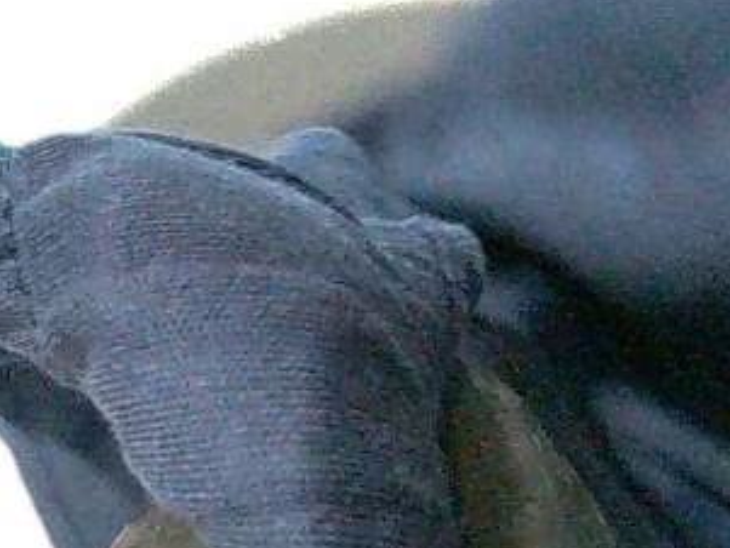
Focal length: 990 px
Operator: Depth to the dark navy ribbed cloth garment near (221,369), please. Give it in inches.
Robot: The dark navy ribbed cloth garment near (221,369) sits about 2.2 in away.
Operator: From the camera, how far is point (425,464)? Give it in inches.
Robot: Approximately 2.4 in.
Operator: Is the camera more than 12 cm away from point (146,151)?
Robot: No.
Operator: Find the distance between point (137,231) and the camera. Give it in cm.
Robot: Depth: 6.3 cm.
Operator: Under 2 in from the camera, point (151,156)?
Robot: No.
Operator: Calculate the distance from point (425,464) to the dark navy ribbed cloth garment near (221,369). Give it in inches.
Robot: Estimated: 0.6 in.
